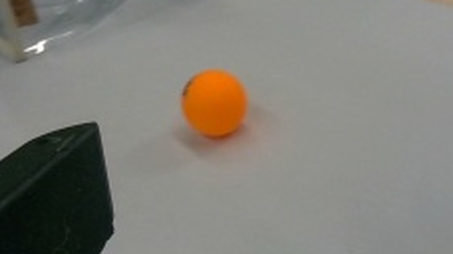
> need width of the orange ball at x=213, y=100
Approx. 3.8cm.
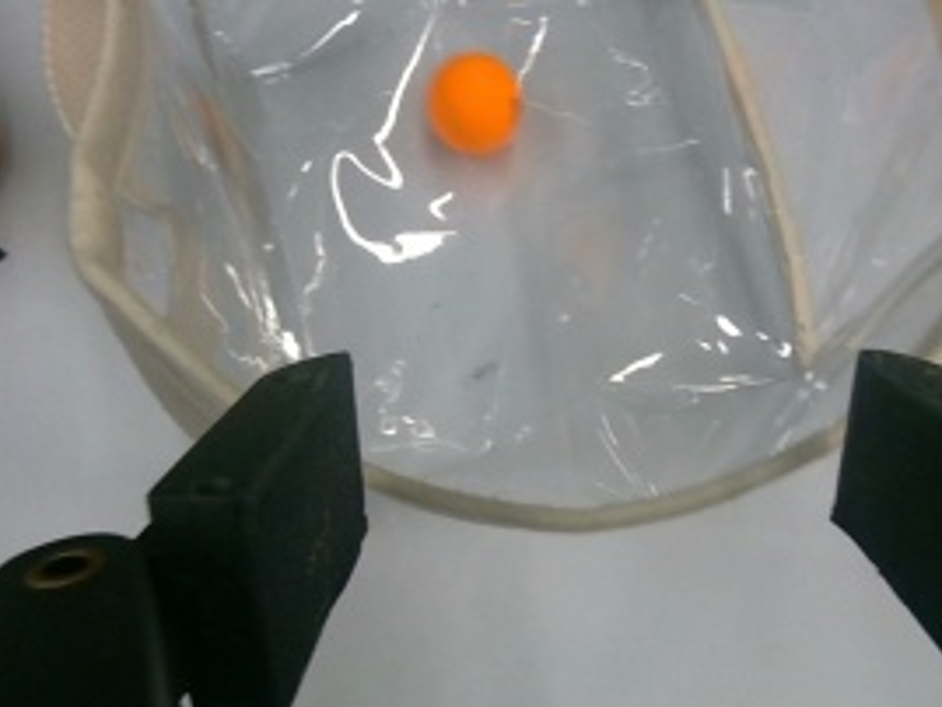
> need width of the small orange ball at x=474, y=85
Approx. 4.0cm.
